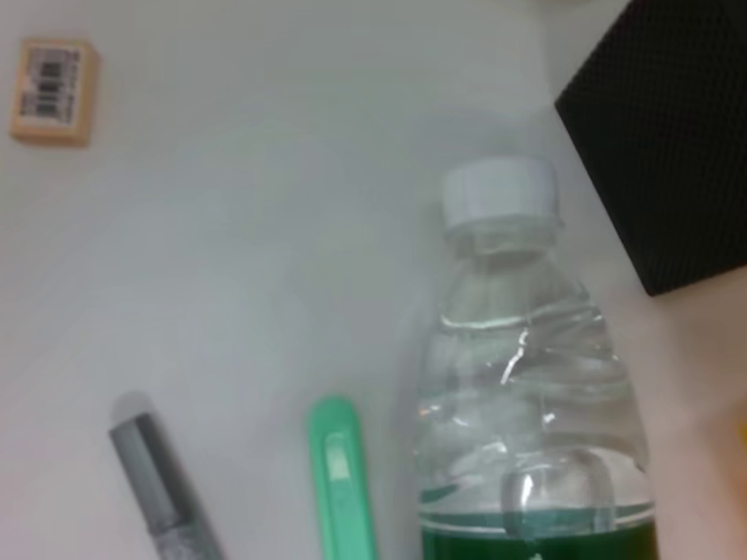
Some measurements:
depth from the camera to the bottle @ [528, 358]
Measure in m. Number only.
0.20
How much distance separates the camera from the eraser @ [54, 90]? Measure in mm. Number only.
255
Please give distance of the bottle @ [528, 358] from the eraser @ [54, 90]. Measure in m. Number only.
0.16
